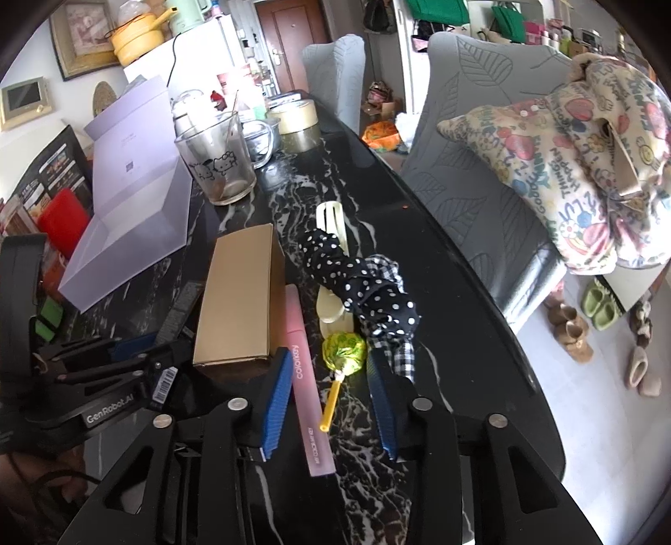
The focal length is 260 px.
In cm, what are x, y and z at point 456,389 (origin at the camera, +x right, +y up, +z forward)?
(7.8, -6.3, 13.6)

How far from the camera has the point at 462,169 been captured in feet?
1.136

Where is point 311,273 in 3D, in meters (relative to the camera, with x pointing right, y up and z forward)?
(-0.012, 0.008, 0.163)

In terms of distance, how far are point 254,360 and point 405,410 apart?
0.243 feet

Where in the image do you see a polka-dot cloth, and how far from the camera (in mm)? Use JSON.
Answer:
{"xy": [361, 289], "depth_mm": 139}

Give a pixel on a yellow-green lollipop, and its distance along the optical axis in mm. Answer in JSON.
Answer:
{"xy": [342, 350], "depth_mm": 138}

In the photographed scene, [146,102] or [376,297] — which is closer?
[376,297]

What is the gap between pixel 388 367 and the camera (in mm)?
98

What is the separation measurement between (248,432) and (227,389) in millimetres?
111

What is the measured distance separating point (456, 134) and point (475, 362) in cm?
27.4

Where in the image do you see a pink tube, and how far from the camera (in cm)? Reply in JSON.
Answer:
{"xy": [304, 373], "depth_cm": 14.9}

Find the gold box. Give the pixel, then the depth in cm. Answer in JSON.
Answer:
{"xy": [241, 294], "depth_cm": 14.1}

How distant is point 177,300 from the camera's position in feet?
0.642

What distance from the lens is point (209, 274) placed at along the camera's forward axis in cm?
15.6

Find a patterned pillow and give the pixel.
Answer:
[587,168]

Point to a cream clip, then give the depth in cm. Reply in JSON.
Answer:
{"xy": [331, 218], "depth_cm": 19.3}

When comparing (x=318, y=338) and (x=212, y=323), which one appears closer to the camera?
(x=212, y=323)

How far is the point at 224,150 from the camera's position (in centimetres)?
25.1

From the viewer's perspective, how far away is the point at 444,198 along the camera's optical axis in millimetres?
392

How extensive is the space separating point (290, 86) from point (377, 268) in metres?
3.982

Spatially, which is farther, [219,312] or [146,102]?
[146,102]

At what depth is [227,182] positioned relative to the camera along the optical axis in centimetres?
28.3

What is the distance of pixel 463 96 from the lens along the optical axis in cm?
30.6
